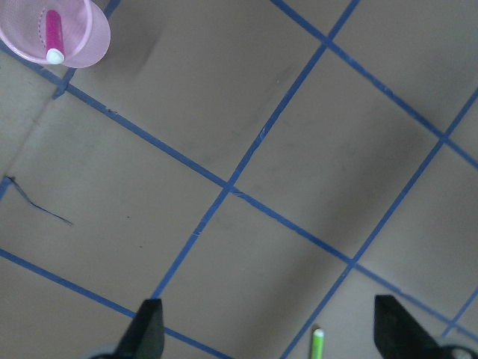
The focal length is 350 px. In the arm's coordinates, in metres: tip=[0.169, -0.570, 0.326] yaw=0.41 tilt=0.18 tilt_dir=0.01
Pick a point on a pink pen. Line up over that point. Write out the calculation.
Pink pen: pixel (55, 52)
Going straight down, the gripper lands at: (210, 179)
Gap right in the image ≈ -0.146 m
Gap up in the image ≈ 0.148 m
Image right, in the arm's axes = (cos(yaw), sin(yaw)) = (cos(0.41), sin(0.41)) = (0.917, 0.399)
Image up, in the arm's axes = (-sin(yaw), cos(yaw)) = (-0.399, 0.917)
Move = gap right × image right + gap up × image up = -0.146 × (0.917, 0.399) + 0.148 × (-0.399, 0.917) = (-0.193, 0.077) m
New position = tip + move = (0.169, -0.570) + (-0.193, 0.077) = (-0.024, -0.493) m
Length of the move = √((-0.193)² + 0.077²) = 0.208 m
Lined up before the move (within 0.02 m)? 0.208 ≥ 0.02, so no
